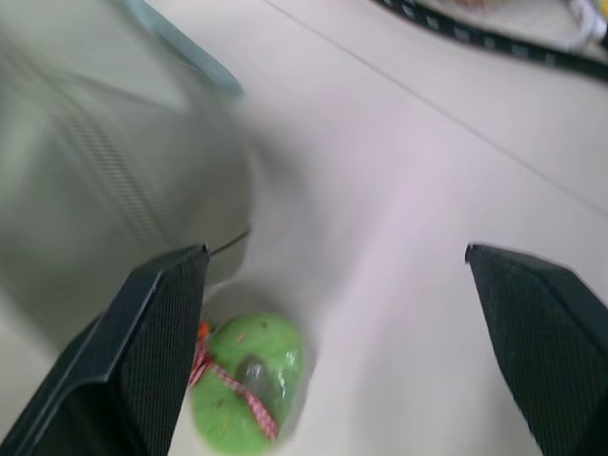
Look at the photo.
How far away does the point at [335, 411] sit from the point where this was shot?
0.201 m

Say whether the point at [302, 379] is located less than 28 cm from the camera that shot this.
yes

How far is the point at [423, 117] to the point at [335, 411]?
0.240 m

